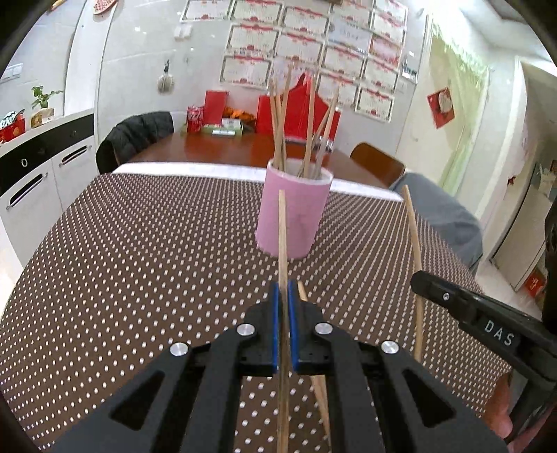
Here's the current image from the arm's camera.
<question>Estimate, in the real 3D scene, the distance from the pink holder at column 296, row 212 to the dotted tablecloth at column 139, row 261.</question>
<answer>19.9 cm</answer>
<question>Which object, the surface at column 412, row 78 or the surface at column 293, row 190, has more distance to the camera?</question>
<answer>the surface at column 412, row 78</answer>
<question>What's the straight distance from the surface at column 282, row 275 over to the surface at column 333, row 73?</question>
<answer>132.1 cm</answer>
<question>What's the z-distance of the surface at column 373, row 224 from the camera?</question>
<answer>41.1 cm</answer>
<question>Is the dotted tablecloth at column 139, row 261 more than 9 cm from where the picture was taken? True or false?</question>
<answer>true</answer>
